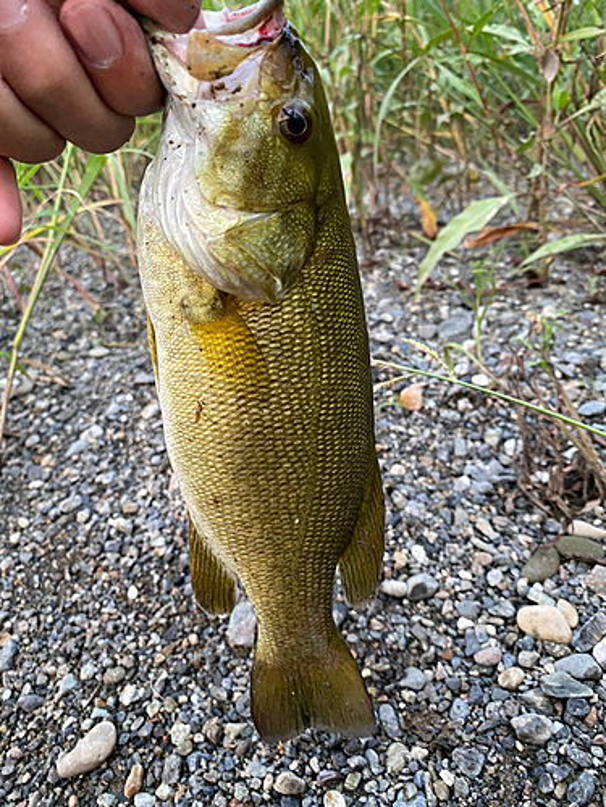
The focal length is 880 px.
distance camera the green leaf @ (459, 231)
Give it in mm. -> around 617 mm
